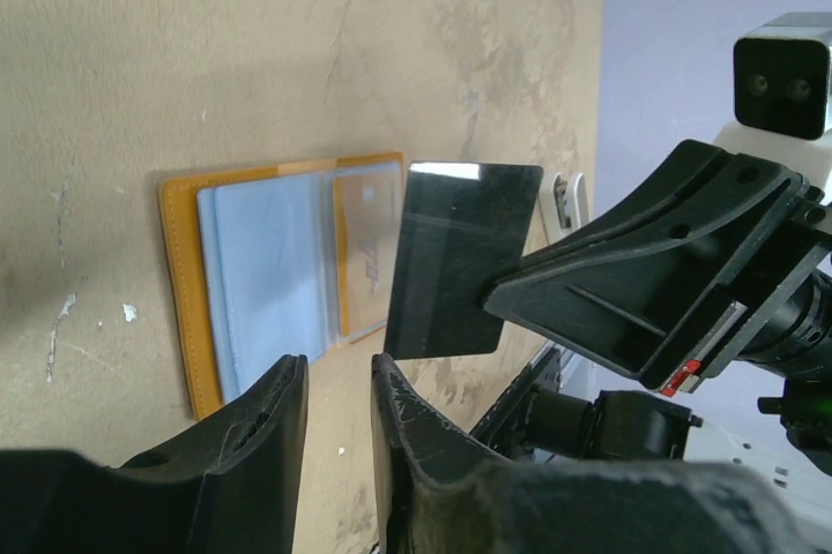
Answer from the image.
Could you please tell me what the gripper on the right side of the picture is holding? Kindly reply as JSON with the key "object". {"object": "black card"}
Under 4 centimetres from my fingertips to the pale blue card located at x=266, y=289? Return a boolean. false
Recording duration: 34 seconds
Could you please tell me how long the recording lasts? 34 seconds
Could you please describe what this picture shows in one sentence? A black robot gripper holds a dark rectangular card beside an open tan holder with pale blue and clear sleeves on a worn beige surface.
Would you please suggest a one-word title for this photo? Robotics
